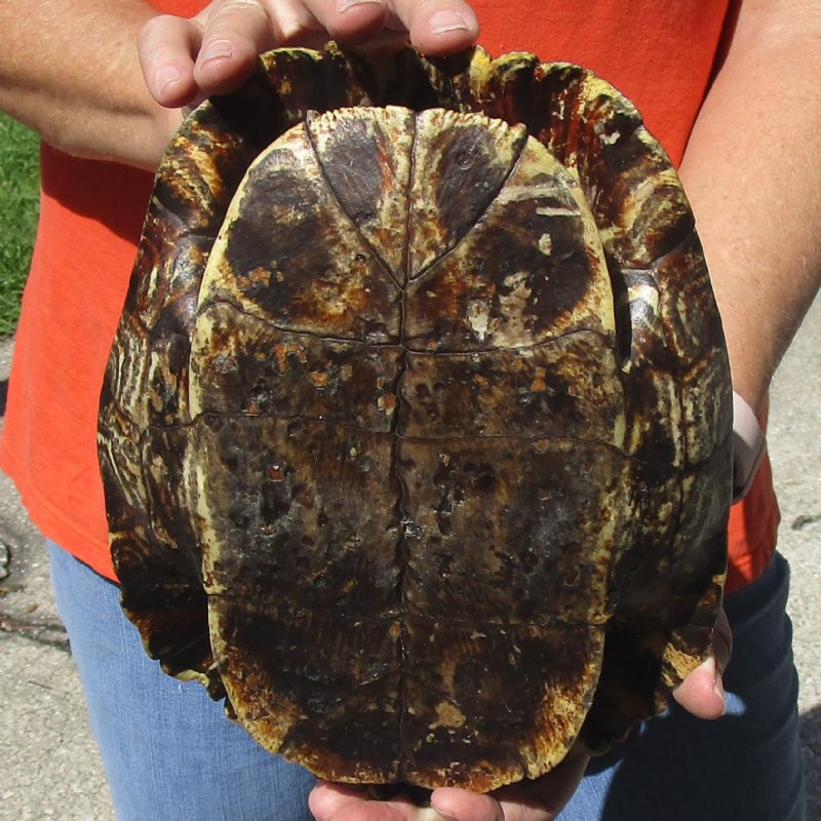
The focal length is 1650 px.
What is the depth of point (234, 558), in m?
0.587
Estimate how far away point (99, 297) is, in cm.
73.0
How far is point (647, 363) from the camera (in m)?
0.577
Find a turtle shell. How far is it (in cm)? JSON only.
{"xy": [418, 414], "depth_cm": 57.0}
